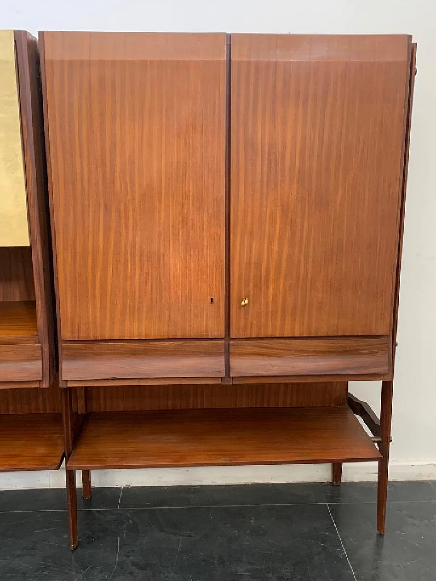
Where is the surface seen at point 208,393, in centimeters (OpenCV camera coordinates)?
(-4, 44, 205)

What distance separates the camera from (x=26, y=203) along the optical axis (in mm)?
1457

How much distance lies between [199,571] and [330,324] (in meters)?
0.97

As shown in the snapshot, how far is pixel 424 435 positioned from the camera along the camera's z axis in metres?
2.19

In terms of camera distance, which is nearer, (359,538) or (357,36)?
(357,36)

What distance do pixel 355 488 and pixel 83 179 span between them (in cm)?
172

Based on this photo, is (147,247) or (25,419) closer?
(147,247)

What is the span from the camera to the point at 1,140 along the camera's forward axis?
1414mm

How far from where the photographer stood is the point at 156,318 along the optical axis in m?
1.55

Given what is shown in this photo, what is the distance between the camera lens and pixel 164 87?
1.41m

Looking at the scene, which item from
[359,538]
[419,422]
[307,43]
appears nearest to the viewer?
[307,43]

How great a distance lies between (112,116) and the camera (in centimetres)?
142

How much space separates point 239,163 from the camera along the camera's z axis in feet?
4.82

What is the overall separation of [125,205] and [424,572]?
1.62 m

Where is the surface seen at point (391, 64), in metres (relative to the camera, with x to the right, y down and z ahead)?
(0.52, -0.68, 1.44)

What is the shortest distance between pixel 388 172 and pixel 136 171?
78 centimetres

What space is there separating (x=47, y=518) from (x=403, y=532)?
141 centimetres

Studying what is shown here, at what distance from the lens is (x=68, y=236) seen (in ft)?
4.87

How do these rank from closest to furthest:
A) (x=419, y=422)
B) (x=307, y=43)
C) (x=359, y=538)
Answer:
(x=307, y=43) < (x=359, y=538) < (x=419, y=422)

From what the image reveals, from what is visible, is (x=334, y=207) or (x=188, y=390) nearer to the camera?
(x=334, y=207)

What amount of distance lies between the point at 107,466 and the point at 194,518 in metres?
0.51

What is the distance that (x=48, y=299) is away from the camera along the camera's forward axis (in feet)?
5.16

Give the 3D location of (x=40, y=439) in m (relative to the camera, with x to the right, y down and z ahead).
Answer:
(-0.68, 0.57, 1.83)
